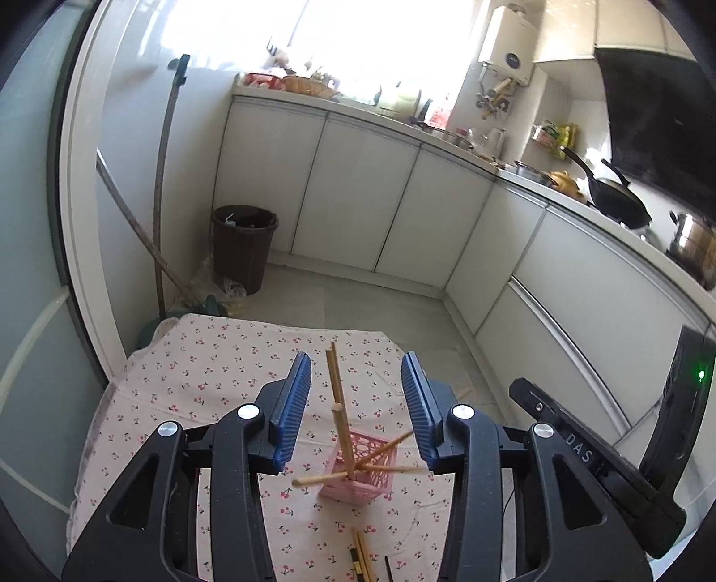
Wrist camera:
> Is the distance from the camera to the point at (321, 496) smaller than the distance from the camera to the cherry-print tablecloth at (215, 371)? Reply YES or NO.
YES
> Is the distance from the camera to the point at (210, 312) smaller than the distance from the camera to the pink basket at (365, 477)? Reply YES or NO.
NO
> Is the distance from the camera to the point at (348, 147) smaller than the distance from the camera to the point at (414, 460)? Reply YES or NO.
NO
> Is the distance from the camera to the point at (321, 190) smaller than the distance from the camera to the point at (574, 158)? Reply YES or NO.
NO
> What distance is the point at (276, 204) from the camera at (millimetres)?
about 1089 millimeters
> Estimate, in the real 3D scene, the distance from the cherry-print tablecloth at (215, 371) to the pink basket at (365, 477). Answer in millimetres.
about 306 millimeters
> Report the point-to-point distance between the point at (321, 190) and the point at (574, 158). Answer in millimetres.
about 1015 millimeters
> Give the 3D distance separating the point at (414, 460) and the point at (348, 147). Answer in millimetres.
about 1054 millimeters
